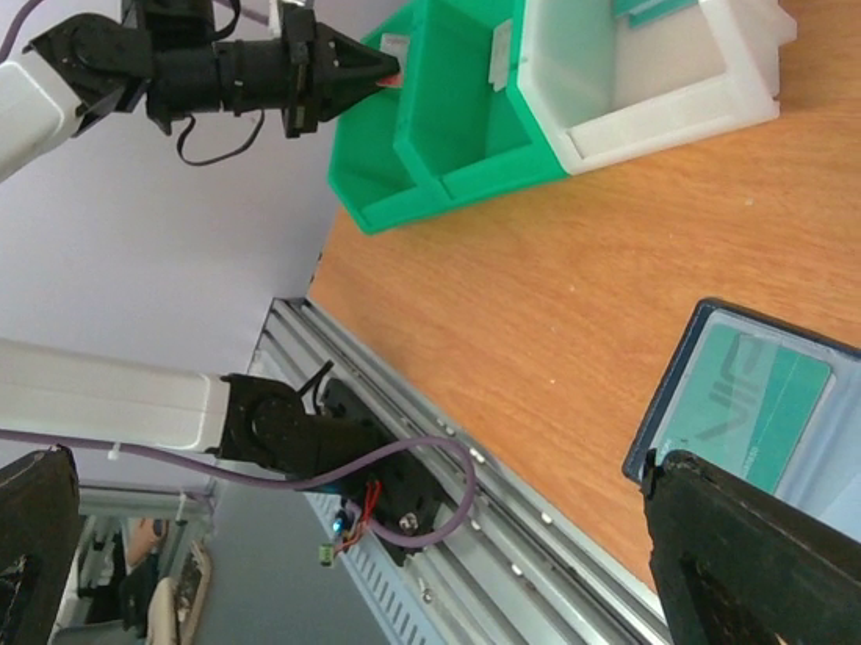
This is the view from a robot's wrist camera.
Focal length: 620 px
Input: Which way along the image's horizontal axis does the white plastic bin @ <616, 93> need to go to meet the teal credit card @ <747, 395>? Reply with left or right.
Output: right
Input: To get the teal credit card @ <747, 395> onto the white plastic bin @ <616, 93>, is the required image direction down or up?
Output: up
